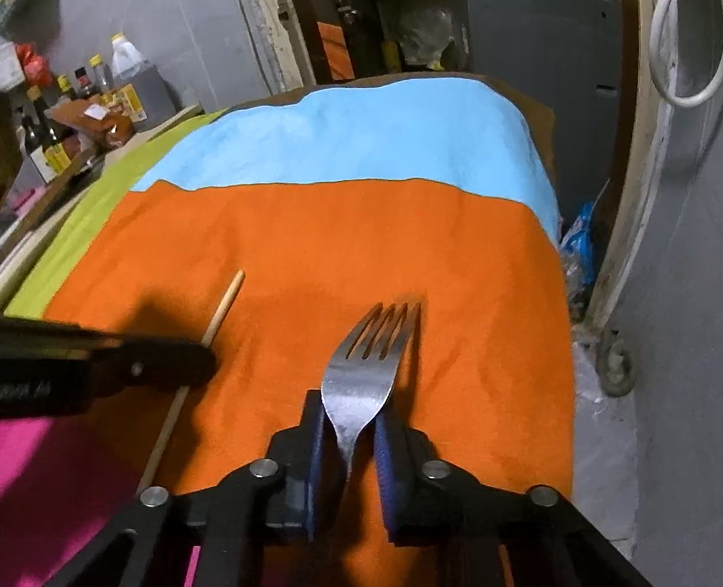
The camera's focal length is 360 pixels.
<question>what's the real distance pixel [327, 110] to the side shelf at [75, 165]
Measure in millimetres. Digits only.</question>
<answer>441</answer>
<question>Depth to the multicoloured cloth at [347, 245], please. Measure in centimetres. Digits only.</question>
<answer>17.6</answer>
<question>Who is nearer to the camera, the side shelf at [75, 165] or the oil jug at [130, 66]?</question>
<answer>side shelf</answer>
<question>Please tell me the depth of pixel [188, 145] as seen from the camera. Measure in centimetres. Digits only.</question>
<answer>32.8</answer>
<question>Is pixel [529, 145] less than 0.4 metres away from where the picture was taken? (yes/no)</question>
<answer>yes</answer>
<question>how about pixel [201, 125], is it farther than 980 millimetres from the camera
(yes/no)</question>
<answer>no</answer>
